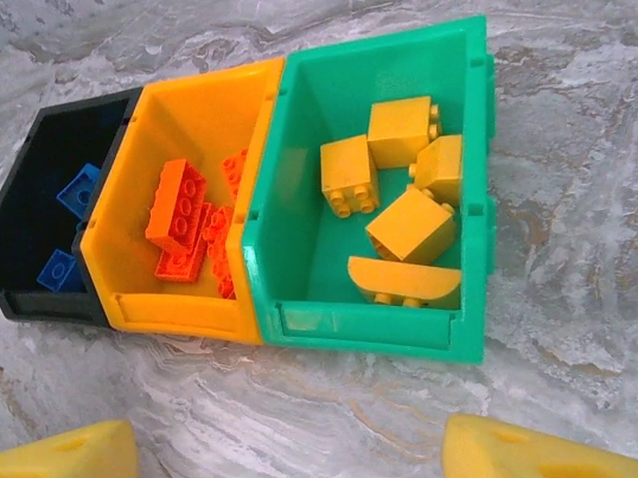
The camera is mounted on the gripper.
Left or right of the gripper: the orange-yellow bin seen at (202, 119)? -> left
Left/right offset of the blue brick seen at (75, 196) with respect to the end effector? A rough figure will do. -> left 7 in
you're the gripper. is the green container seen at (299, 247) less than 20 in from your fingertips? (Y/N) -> Y
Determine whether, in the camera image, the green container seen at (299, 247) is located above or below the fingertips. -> above
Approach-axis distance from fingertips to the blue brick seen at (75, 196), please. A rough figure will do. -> 12 in
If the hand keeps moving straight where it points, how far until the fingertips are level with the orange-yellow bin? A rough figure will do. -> 12 in
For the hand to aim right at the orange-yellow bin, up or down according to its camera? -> up
